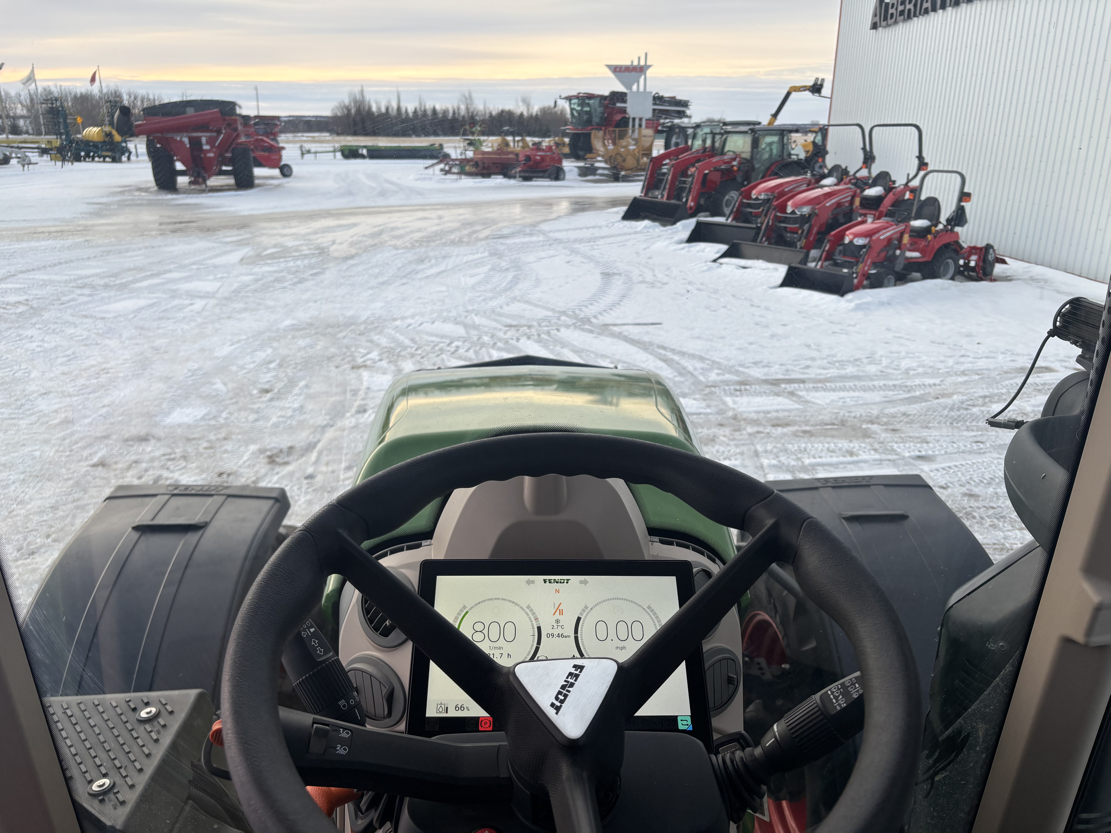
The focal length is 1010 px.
Looking through the camera, the fender cover at (x=150, y=589) is about 2.5 m away.
The camera sees the green tractor hood at (x=540, y=410) at a depth of 2.7 m.
The true width of the fender cover at (x=150, y=589) is 0.5 m.
